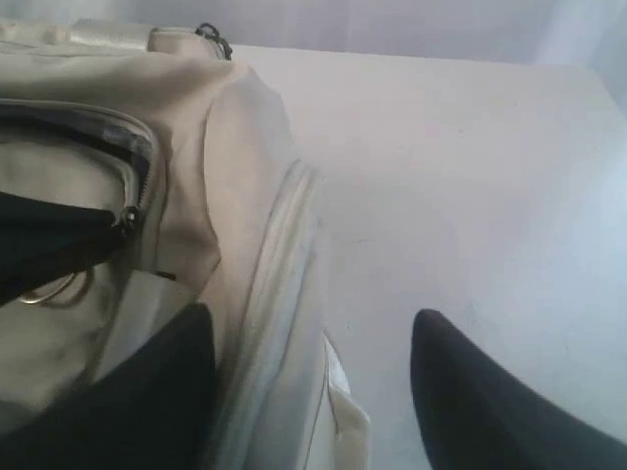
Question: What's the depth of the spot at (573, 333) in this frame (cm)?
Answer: 33.5

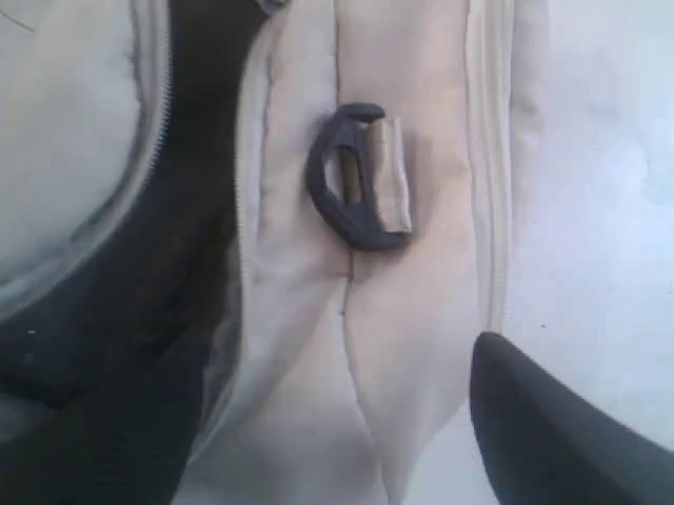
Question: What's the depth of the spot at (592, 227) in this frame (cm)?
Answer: 35.9

